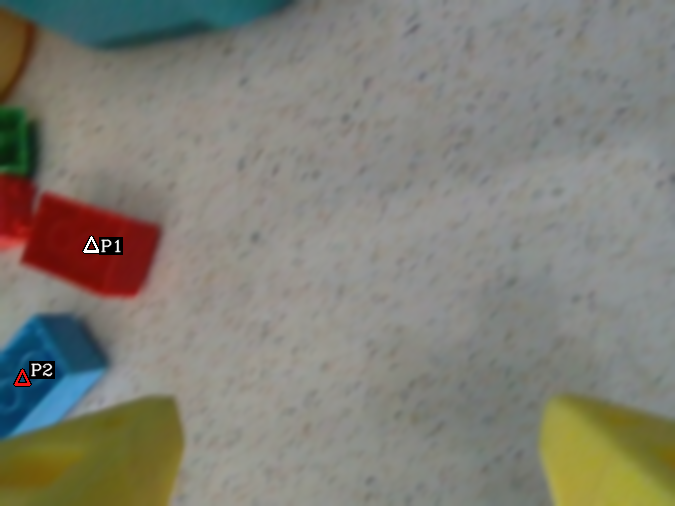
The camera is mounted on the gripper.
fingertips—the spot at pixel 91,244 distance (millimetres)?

150 mm

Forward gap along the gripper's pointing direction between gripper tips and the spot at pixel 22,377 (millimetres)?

81 mm

